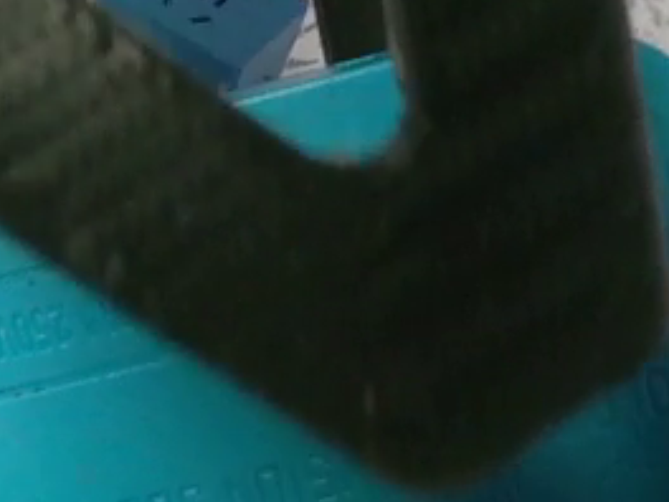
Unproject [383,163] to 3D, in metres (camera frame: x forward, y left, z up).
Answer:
(0.048, -0.002, 0.004)

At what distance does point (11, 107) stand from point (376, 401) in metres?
0.020

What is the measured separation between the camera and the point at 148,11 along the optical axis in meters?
0.362

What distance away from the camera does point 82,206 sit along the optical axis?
0.046 m

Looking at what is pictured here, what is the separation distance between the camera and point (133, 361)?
80 mm

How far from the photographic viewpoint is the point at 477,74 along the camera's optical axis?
4.7 cm

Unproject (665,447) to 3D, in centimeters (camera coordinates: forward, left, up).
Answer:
(7.9, -2.4, -1.4)

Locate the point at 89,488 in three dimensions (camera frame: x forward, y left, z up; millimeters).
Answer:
(81, 18, -17)

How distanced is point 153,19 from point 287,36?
0.051m

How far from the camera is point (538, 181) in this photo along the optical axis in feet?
0.157

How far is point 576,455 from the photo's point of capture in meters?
0.080

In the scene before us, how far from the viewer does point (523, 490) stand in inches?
3.16

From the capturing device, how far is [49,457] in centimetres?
8.1

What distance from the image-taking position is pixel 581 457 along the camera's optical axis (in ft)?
0.262
